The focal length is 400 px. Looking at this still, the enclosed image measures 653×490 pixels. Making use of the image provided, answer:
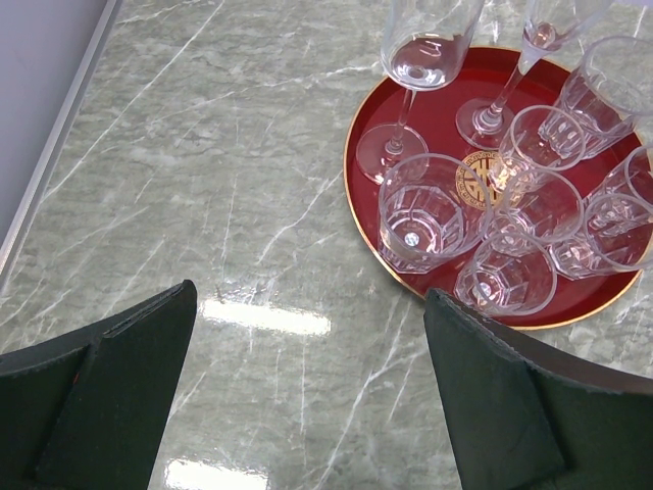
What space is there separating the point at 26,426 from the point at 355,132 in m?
0.373

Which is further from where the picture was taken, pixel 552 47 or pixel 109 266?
pixel 109 266

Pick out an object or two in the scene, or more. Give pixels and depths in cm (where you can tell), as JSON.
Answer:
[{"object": "short tumblers", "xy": [507, 281], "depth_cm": 36.1}, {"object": "green marble table", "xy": [204, 153], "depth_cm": 41.0}, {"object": "gold emblem", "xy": [478, 179]}, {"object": "clear glasses", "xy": [423, 214]}, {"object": "round dark-red tray", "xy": [437, 110], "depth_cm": 42.7}]

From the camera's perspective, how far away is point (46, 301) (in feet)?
1.182

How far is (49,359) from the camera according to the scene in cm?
7.8

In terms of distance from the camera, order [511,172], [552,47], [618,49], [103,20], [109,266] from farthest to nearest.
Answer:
1. [103,20]
2. [618,49]
3. [511,172]
4. [109,266]
5. [552,47]

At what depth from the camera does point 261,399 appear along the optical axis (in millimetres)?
338

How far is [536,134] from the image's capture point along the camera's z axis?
1.358 feet

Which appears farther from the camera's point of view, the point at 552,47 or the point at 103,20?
the point at 103,20

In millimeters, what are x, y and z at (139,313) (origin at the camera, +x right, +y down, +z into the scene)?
(-52, 18, 110)

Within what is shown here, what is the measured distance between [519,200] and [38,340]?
46.4cm

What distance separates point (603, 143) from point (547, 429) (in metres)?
0.427

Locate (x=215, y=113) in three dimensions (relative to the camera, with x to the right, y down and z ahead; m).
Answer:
(-0.117, -0.143, 0.426)

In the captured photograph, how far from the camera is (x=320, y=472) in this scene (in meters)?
0.321

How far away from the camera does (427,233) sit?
14.85 inches

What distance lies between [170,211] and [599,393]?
15.32 inches

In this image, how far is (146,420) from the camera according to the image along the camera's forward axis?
11.0cm

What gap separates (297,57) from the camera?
45.1 centimetres
